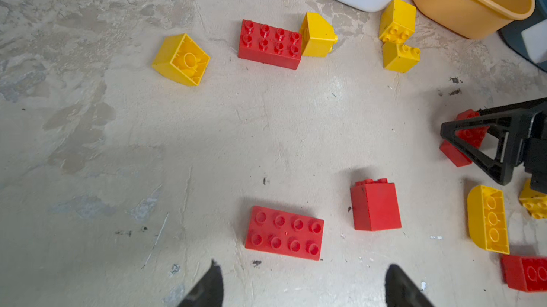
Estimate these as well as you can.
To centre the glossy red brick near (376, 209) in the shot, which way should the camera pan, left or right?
Right.
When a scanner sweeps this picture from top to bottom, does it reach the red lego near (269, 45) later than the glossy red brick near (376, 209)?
No.
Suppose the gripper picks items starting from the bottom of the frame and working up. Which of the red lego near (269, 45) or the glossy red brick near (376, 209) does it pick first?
The glossy red brick.
